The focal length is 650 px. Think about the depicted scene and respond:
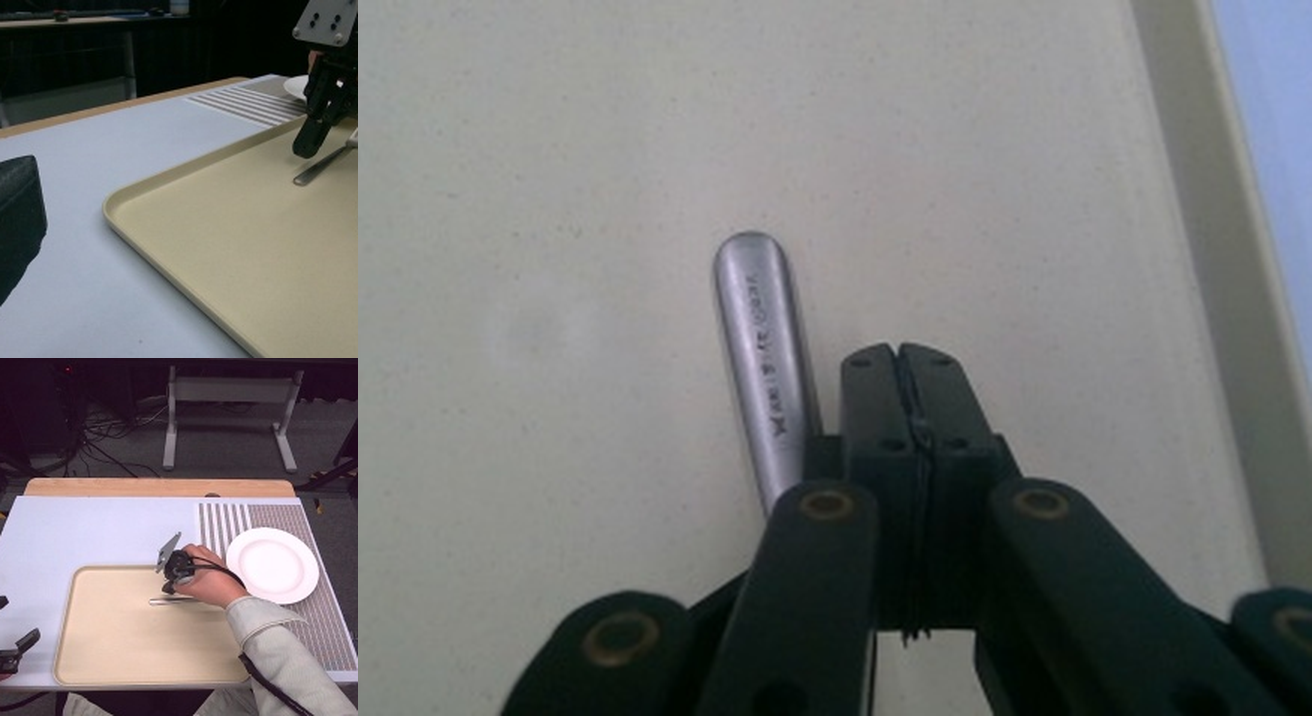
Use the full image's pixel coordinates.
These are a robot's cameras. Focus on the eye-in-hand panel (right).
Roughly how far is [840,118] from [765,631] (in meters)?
0.106

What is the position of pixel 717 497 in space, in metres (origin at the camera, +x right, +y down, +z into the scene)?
(-0.022, 0.026, 0.119)

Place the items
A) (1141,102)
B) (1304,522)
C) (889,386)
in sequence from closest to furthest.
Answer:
(889,386)
(1304,522)
(1141,102)

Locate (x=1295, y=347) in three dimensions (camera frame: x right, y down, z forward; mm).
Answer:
(82, -2, 114)

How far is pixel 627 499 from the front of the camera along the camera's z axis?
0.119 meters

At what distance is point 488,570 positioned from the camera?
0.116 metres

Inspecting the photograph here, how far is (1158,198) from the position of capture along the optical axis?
130 mm

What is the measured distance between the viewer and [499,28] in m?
0.133

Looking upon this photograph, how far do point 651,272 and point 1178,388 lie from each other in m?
0.104

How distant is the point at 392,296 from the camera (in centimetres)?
12.3

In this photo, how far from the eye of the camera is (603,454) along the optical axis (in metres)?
0.120

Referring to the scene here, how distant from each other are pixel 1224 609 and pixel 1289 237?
77mm

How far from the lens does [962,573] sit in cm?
7.7

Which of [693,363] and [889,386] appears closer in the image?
[889,386]

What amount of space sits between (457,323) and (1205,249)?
14.4 centimetres

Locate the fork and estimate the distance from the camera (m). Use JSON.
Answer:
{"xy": [768, 364], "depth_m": 0.123}

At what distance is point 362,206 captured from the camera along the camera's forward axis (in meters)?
0.126

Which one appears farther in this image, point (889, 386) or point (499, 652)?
point (499, 652)
